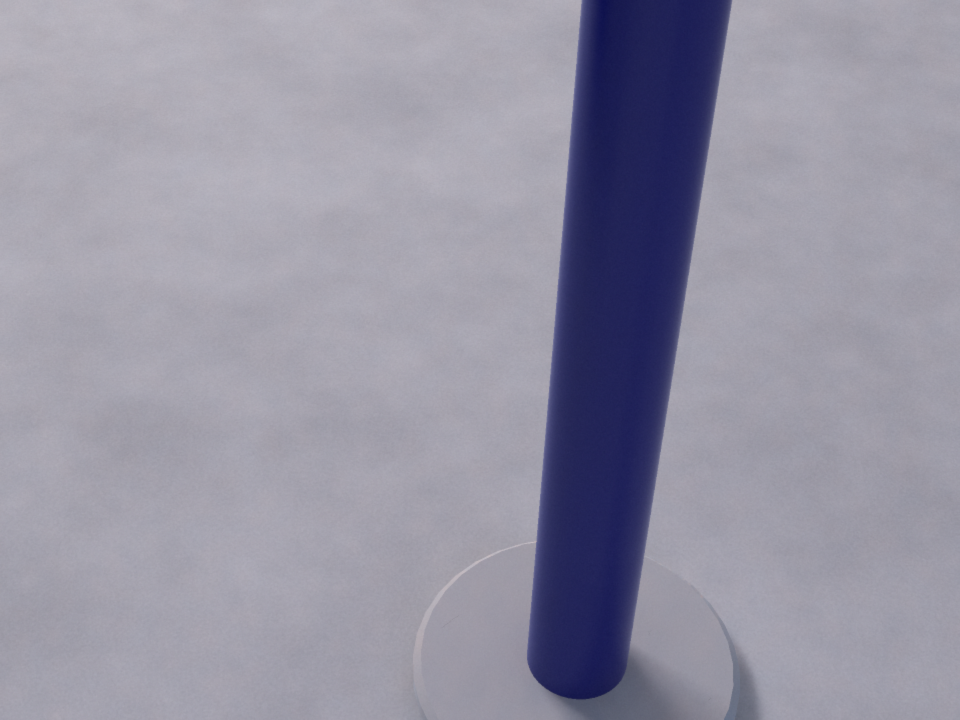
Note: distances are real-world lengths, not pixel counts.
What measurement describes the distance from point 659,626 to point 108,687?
14.2cm

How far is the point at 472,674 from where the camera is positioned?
1.206 ft

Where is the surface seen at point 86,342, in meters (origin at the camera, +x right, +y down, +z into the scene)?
(-0.126, -0.006, 0.469)

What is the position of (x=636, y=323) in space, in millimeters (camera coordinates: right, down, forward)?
(30, -7, 282)

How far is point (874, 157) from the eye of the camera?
0.563 metres

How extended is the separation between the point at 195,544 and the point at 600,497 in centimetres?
14.2

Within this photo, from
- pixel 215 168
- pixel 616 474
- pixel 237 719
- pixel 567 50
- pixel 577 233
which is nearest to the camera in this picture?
pixel 577 233

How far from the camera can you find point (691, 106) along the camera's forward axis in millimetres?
252

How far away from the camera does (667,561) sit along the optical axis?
0.408 metres

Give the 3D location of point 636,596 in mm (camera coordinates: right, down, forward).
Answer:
(37, 56, 349)

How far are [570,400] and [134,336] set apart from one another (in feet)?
0.707

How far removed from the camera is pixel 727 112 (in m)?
0.584

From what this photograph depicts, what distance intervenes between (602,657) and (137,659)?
4.74 inches

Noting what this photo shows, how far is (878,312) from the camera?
0.493m

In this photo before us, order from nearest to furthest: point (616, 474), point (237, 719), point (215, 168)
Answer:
1. point (616, 474)
2. point (237, 719)
3. point (215, 168)

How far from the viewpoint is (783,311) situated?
0.491m

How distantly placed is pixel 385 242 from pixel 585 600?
208mm

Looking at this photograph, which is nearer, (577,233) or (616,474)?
(577,233)

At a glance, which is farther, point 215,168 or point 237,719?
point 215,168

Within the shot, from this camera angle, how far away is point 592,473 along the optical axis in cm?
31.0

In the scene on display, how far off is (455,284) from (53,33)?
0.770 feet

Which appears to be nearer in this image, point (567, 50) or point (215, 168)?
point (215, 168)

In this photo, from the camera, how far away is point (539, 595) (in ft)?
1.141
